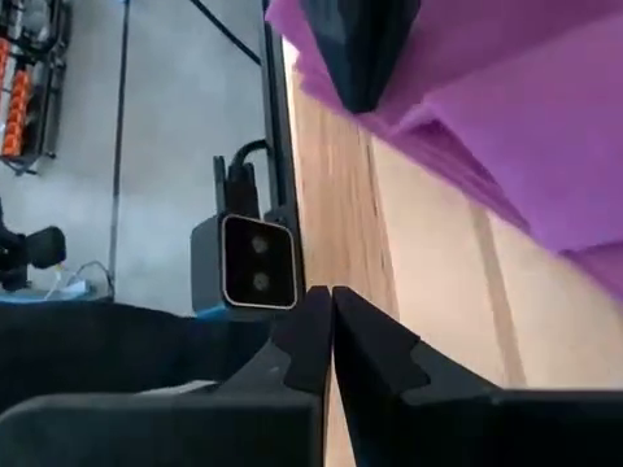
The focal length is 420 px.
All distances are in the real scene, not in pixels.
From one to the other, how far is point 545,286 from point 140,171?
2185mm

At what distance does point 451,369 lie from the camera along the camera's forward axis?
6.5cm

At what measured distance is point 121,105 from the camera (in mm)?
2404

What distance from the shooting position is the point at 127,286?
1.962 metres

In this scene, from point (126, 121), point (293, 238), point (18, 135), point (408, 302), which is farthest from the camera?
point (18, 135)

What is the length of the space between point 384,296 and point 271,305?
5.2cm

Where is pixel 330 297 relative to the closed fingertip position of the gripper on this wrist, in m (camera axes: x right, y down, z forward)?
(-0.002, -0.004, -0.013)

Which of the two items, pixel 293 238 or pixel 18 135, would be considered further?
pixel 18 135

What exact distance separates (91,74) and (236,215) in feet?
10.332

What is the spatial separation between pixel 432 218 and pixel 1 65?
3.765 metres

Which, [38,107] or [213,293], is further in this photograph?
[38,107]

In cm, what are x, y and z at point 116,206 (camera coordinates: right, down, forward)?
(-104.6, -14.2, 220.5)

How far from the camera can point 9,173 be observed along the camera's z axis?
3355 millimetres

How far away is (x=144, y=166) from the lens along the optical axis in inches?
81.89

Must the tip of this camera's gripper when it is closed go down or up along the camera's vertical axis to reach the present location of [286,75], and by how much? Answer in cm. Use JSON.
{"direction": "up", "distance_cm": 11.6}

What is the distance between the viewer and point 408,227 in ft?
0.618

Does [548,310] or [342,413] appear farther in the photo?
[342,413]

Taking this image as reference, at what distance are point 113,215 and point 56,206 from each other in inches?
32.10

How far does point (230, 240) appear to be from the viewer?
7.53 inches

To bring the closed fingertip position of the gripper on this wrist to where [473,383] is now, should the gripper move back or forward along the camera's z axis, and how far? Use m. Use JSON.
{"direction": "back", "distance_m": 0.048}

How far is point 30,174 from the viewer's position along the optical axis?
314.2 cm

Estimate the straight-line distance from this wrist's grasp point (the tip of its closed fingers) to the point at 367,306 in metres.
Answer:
0.019

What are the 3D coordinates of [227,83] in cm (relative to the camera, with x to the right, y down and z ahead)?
(-35.1, -62.6, 174.7)

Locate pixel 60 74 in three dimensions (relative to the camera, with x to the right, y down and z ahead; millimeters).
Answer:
(-1968, -1245, 3195)

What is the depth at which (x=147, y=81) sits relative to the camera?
7.339 ft

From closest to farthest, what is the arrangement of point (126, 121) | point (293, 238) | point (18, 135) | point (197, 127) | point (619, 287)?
point (619, 287)
point (293, 238)
point (197, 127)
point (126, 121)
point (18, 135)

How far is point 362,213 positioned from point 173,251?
1.683 metres
